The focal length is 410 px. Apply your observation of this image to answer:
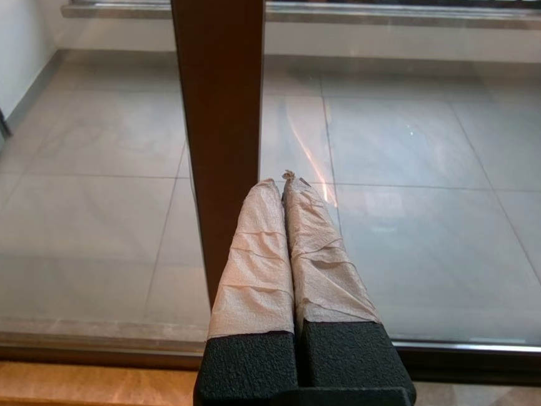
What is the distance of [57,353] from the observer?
0.897 metres

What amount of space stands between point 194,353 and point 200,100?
26.06 inches

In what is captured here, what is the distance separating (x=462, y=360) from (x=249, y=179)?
2.987 feet

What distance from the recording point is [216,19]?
338 mm

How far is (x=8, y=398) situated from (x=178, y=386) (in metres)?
0.383

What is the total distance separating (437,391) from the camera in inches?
42.37

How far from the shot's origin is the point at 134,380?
2.921ft

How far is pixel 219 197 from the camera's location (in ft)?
1.619

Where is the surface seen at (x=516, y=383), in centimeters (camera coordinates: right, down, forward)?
(63.5, 46.7, 108.5)

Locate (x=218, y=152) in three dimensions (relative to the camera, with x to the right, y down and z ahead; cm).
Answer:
(-5.6, -5.4, 44.2)

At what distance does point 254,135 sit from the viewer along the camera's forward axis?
0.424 m

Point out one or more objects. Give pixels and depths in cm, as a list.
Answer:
- stone threshold [30,384]: 88.2 cm
- brown stile [221,141]: 43.1 cm

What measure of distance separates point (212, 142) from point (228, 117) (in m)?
0.036

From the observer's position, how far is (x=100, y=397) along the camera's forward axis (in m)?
0.861

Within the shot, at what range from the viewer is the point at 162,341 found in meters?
0.885
